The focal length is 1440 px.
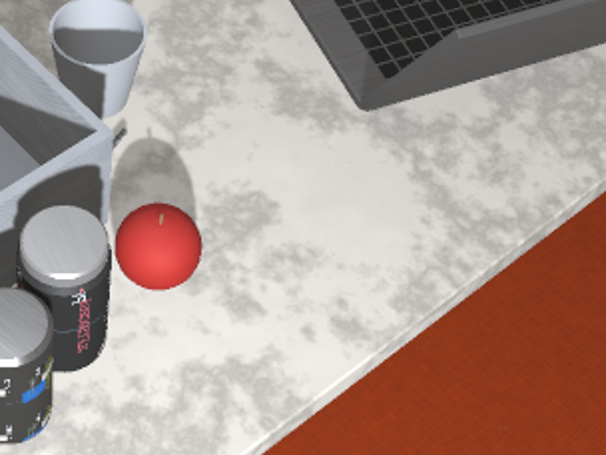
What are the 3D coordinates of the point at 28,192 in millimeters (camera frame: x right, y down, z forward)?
(-206, -26, 1069)

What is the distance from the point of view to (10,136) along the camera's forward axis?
1.234 m

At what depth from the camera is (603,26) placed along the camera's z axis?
4.278 feet

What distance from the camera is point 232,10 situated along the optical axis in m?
1.362

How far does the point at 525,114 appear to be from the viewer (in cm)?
133.6

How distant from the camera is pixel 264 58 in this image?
1332 mm

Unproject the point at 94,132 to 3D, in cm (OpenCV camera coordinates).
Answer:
(-16.0, -7.3, 110.0)

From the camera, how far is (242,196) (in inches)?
48.65

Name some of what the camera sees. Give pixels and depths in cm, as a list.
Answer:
- jar (68, 280): 100.6 cm
- cup (98, 42): 127.0 cm

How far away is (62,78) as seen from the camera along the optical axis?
122.7 cm

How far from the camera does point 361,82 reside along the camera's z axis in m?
1.315
